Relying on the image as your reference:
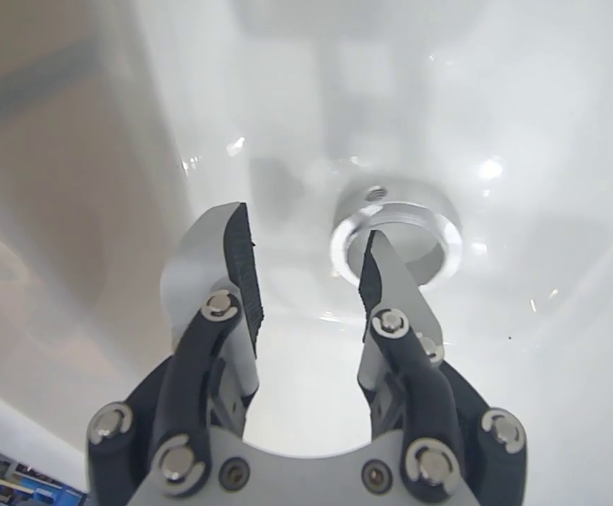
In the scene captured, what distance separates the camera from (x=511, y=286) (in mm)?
149

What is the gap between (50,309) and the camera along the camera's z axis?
0.091m

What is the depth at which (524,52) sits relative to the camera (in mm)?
87

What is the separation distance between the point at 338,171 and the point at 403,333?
64 mm

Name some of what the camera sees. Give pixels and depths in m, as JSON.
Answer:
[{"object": "silver metal collar", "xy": [422, 231], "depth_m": 0.132}]

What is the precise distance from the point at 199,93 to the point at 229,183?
36 millimetres

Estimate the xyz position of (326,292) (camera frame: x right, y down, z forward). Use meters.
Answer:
(0.010, 0.020, 0.172)

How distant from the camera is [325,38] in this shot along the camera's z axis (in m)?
0.093

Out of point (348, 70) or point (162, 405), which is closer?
point (162, 405)

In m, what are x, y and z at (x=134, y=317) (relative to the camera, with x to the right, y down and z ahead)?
(-0.066, 0.025, 0.128)

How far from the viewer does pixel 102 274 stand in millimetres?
108

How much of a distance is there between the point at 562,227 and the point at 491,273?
3.3 centimetres

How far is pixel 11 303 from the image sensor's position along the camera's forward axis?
0.259ft

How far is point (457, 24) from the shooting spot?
85 mm

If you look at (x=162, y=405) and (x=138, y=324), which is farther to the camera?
(x=138, y=324)

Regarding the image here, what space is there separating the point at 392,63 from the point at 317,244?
3.02 inches

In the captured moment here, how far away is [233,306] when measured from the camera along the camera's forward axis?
0.088 metres

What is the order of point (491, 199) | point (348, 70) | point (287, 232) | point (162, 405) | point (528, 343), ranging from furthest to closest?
point (528, 343) > point (287, 232) > point (491, 199) > point (348, 70) > point (162, 405)
